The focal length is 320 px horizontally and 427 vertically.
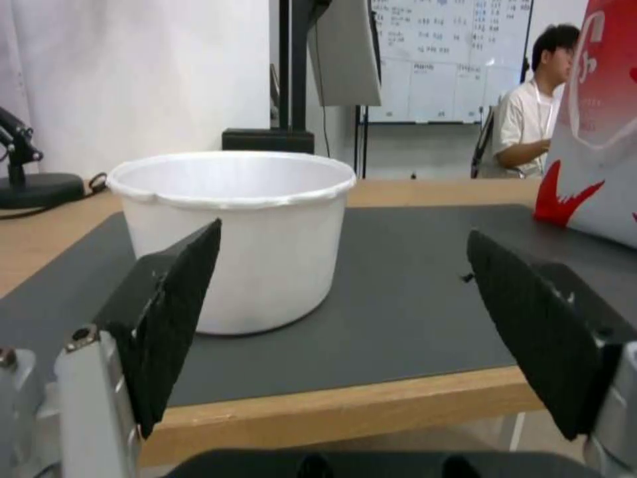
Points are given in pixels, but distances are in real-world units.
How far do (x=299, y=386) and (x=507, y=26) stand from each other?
140.93 inches

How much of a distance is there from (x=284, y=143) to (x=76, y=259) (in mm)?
434

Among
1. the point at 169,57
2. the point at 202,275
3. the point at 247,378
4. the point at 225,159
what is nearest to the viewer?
the point at 202,275

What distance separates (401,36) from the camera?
279.7 centimetres

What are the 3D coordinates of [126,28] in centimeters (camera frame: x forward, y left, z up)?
(71.9, 43.1, 35.9)

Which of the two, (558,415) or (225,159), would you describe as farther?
(225,159)

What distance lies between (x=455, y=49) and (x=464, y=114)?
45.6cm

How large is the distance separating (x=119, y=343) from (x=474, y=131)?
12.242 ft

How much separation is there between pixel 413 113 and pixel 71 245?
2965mm

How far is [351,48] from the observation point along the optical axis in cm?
179.5

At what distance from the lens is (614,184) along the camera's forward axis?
45.4 centimetres

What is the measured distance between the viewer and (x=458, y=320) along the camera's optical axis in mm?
315

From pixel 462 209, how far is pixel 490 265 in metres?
0.585

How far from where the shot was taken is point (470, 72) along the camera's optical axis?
2996mm

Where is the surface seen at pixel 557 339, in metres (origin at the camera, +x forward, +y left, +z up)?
(0.083, -0.062, -0.019)

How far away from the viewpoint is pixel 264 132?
0.726 metres

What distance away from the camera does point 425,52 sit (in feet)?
9.414

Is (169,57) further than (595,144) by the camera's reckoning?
Yes

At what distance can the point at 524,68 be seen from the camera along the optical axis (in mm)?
3047

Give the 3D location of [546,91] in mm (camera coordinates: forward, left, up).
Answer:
(2088, -1489, 732)

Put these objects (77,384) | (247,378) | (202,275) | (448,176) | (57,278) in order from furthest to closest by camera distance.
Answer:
(448,176)
(57,278)
(247,378)
(202,275)
(77,384)

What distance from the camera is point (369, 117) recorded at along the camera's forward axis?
2.890 meters

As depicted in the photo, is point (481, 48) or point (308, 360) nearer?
point (308, 360)
